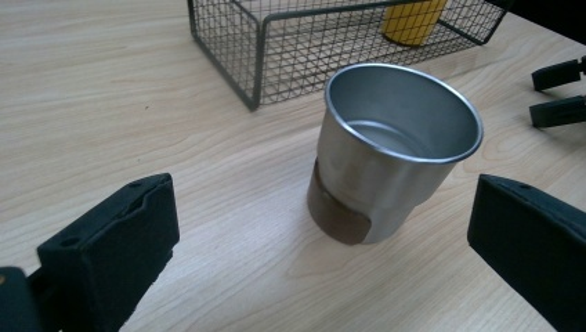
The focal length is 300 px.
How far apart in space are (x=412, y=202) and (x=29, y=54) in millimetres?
349

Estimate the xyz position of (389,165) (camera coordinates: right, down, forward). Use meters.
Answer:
(0.041, 0.000, 0.127)

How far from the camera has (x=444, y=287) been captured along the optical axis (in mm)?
179

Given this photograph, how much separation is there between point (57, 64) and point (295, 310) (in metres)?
0.296

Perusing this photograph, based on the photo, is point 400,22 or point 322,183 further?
point 400,22

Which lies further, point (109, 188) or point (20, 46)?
point (20, 46)

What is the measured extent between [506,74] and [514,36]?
0.144 meters

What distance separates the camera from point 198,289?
16.1 centimetres

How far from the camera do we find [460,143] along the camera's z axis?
155 mm

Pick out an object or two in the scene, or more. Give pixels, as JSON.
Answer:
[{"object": "black wire basket", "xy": [277, 42]}, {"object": "shiny steel cup", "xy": [397, 152]}]

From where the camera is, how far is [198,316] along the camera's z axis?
0.500ft

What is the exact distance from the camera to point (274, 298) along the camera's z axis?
16.3 centimetres

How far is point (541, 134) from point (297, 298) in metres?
0.296

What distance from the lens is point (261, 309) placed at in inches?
6.24

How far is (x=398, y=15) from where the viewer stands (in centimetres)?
36.2

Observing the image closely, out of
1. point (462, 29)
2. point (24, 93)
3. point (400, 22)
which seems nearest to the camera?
point (24, 93)

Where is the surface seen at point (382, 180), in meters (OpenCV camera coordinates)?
(0.041, 0.006, 0.137)

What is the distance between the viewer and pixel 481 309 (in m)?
0.173
